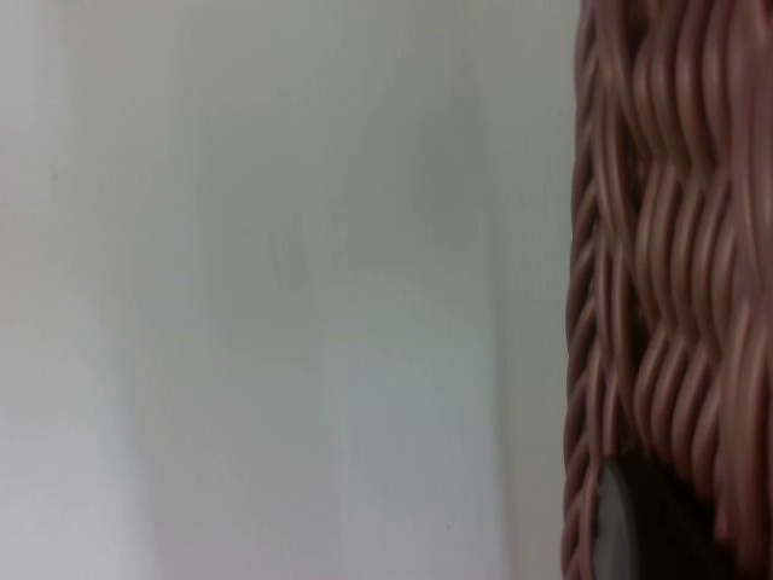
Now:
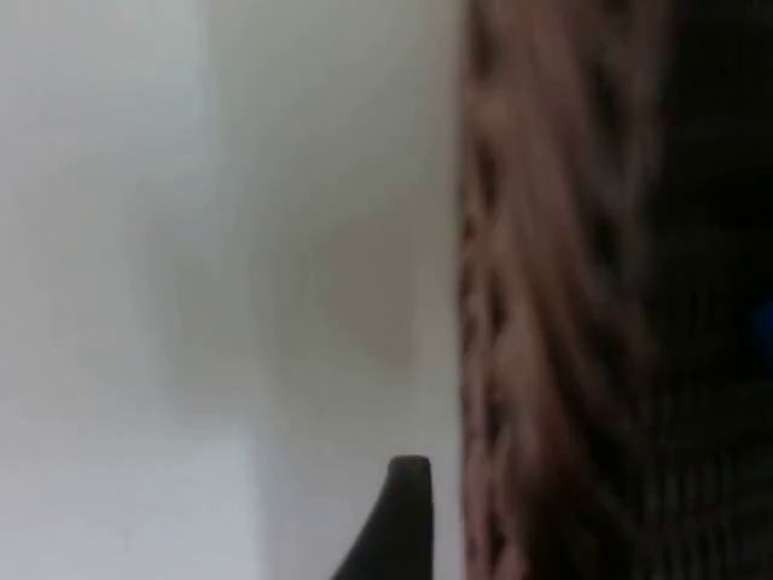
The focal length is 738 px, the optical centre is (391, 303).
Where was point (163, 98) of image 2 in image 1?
out of view
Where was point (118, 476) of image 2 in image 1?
[50, 129]
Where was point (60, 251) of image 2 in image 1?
out of view
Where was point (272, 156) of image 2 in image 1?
out of view
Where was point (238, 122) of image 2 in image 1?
out of view
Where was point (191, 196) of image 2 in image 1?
out of view
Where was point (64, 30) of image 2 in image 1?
out of view
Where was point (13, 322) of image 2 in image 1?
out of view
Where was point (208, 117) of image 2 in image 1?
out of view
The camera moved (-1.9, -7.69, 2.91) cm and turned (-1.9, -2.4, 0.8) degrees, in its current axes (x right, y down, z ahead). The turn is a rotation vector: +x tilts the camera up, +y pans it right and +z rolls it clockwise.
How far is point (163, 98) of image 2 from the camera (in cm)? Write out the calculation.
In image 1: out of view, so can't triangulate
Depth by eye ≈ 13.2 cm
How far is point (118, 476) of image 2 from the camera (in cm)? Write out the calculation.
In image 1: (50, 129)
Lens distortion: small
With the camera's turn undone = (50, 129) rotated by (1.9, 2.4, -0.8) degrees = (82, 111)
Shift in y = 111 - 476 = -365 px
Pixels from centre = 111 - 303 = -192 px
Depth = (focal length · move down - pixels from centre · move ahead) / shift = (738 · (-7.69) - (-192) · 2.91) / (-365) = (-5675.22 - (-558.72)) / (-365) = -5116.5 / (-365) = 14.0 cm
